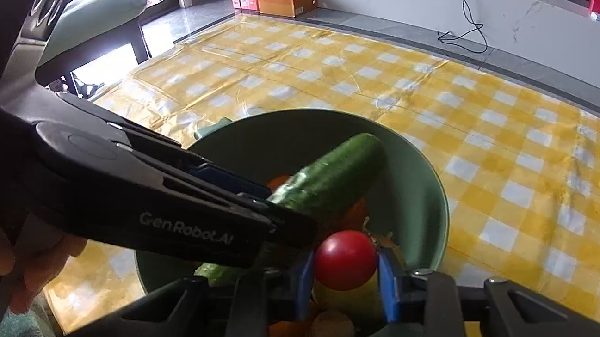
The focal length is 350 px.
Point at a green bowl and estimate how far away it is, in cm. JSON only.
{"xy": [263, 147], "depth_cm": 27.9}
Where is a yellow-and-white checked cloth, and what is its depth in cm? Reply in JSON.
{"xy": [564, 204], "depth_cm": 29.5}
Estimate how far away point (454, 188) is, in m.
0.32
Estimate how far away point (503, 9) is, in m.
1.35
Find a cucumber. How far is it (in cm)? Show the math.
Location: (324, 189)
Edge pixels: (316, 161), (352, 205)
Span in pixels = √((352 − 316)² + (205 − 161)²) = 57 px
Physical span ≈ 3.1 cm
Depth = focal length × physical span / span in pixels = 350 × 3.1 / 57 = 19.0 cm
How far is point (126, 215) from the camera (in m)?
0.08
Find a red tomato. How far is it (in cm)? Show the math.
Location: (345, 260)
Edge pixels: (345, 230), (345, 290)
Span in pixels = 290 − 230 = 60 px
Physical span ≈ 2.5 cm
Depth = focal length × physical span / span in pixels = 350 × 2.5 / 60 = 14.6 cm
